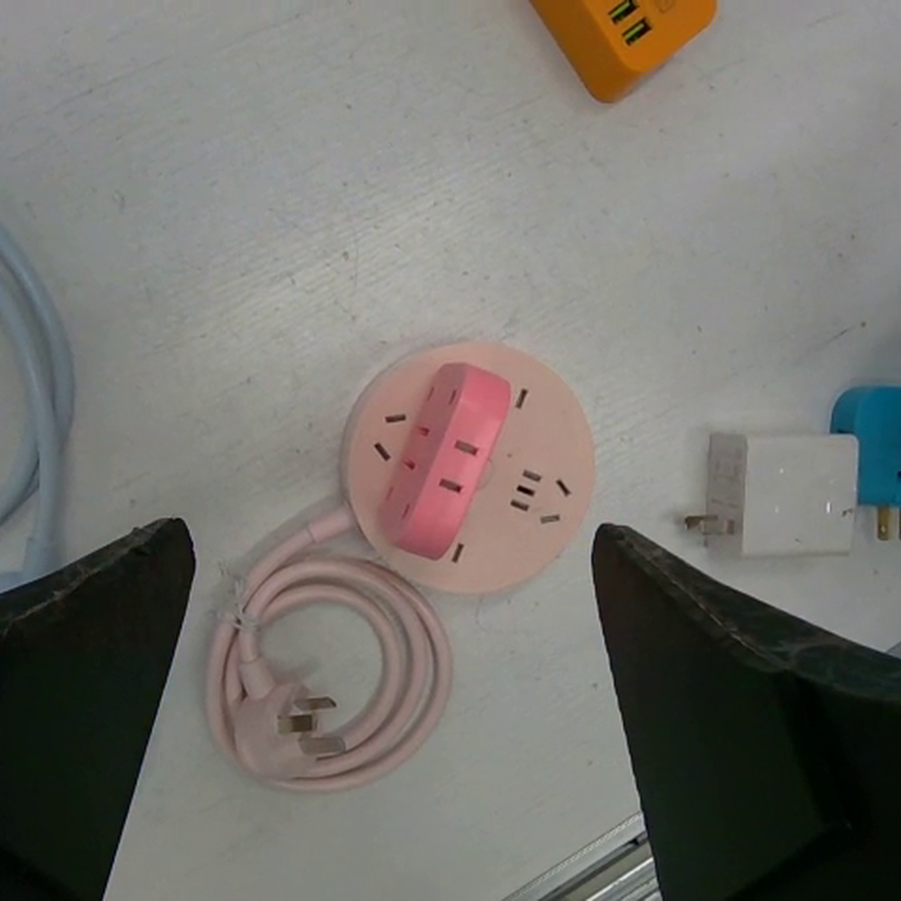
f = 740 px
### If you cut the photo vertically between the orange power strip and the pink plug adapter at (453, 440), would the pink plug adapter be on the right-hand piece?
No.

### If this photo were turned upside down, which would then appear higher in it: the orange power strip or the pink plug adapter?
The pink plug adapter.

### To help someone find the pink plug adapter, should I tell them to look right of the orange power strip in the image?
No.

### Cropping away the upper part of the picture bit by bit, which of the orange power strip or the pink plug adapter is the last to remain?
The pink plug adapter.

